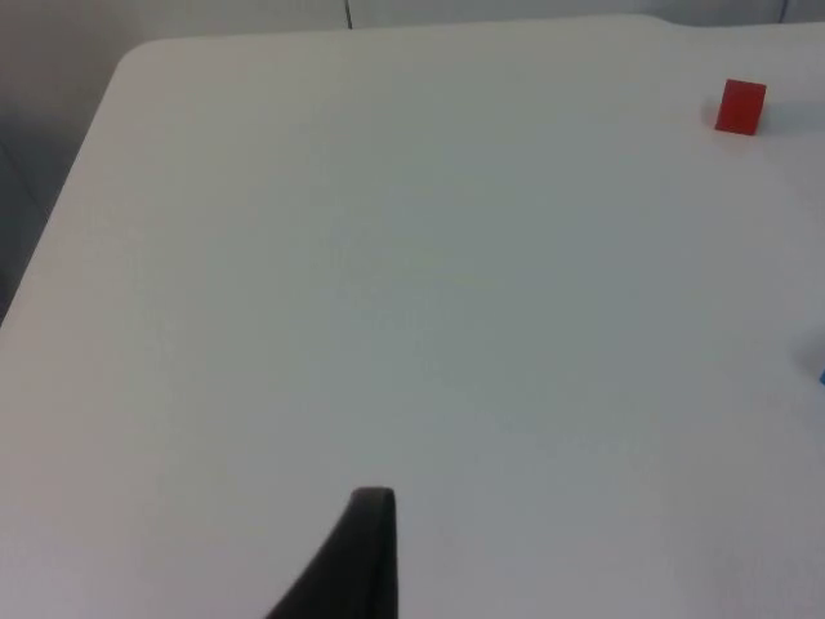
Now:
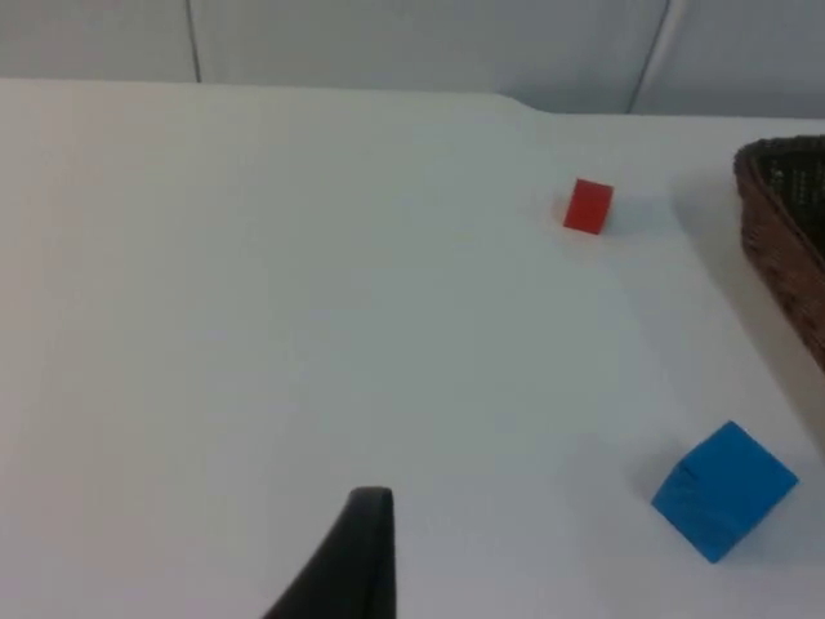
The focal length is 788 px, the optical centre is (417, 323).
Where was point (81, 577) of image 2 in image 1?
[272, 438]
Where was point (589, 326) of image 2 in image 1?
[747, 218]
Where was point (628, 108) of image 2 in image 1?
[778, 20]
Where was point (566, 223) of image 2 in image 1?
[717, 127]
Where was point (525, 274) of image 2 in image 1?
[675, 174]
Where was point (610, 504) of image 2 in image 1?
[776, 378]
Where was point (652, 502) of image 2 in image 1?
[820, 379]
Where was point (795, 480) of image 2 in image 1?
out of view
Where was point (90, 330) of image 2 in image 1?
[267, 242]
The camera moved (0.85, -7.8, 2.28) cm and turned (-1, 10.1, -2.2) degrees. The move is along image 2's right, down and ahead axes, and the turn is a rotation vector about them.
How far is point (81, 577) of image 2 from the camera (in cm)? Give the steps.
In image 1: (272, 438)
Lens distortion: small
Corrected for the turn = (272, 438) rotated by (1, -10.1, 2.2) degrees = (118, 421)
Shift in y = 421 - 577 = -156 px
Pixels from centre = 421 - 323 = 98 px
Depth = (focal length × move down - pixels from centre × move ahead) / shift = (788 × (-7.8) - 98 × 2.28) / (-156) = (-6146.4 - 223.44) / (-156) = -6369.84 / (-156) = 40.8 cm
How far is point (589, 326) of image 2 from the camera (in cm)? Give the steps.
In image 1: (747, 218)
Lens distortion: small
Corrected for the turn = (747, 218) rotated by (1, -10.1, 2.2) degrees = (598, 220)
Shift in y = 220 - 326 = -106 px
Pixels from centre = 220 - 323 = -103 px
Depth = (focal length × move down - pixels from centre × move ahead) / shift = (788 × (-7.8) - (-103) × 2.28) / (-106) = (-6146.4 - (-234.84)) / (-106) = -5911.56 / (-106) = 55.8 cm
